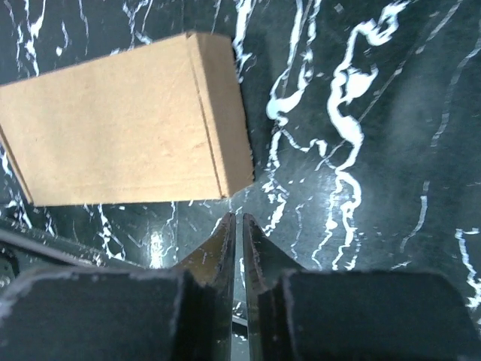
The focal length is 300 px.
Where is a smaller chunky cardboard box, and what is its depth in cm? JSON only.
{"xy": [143, 124], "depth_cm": 17.5}
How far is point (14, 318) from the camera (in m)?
0.031
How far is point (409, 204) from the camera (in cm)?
19.3
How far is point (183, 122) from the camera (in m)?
0.166
